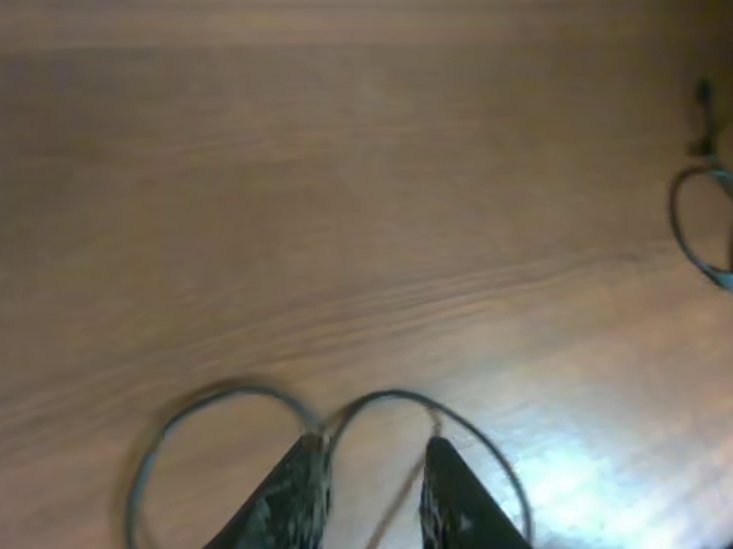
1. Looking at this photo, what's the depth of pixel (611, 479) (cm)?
Depth: 53 centimetres.
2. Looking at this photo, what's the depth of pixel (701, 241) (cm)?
Depth: 66 centimetres.
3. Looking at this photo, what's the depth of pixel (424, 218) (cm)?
Depth: 51 centimetres.
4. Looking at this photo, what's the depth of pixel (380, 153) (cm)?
Depth: 51 centimetres.
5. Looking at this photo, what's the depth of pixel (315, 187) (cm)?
Depth: 47 centimetres.
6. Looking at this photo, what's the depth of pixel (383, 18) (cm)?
Depth: 54 centimetres.
